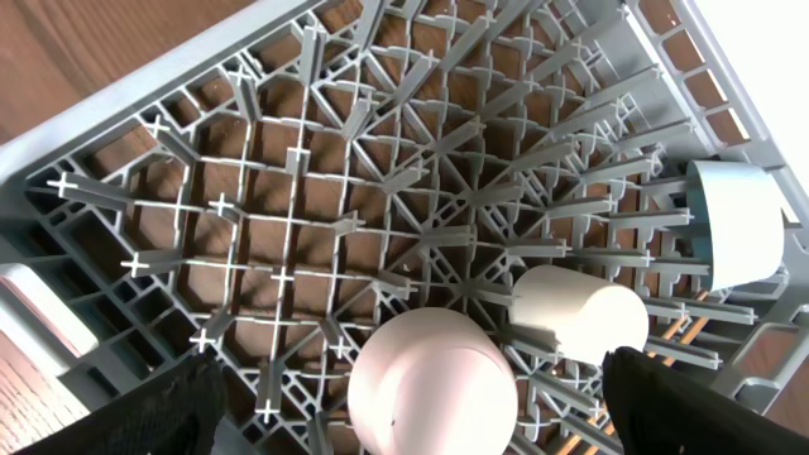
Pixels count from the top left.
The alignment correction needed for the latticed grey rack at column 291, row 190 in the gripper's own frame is 3.6 inches left and 1.7 inches down.
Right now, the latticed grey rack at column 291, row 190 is 10.1 inches from the gripper tips.
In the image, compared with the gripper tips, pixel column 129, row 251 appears higher.
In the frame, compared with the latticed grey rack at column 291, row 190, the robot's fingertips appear lower.
